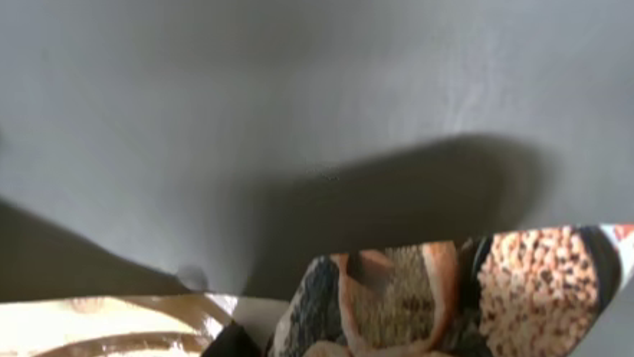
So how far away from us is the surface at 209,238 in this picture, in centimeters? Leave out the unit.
9.2
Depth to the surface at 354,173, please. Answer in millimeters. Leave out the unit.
88
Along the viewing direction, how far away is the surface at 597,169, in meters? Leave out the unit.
0.085
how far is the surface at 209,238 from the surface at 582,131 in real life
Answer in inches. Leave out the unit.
2.9
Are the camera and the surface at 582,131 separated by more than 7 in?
No.
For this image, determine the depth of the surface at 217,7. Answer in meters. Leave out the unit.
0.082
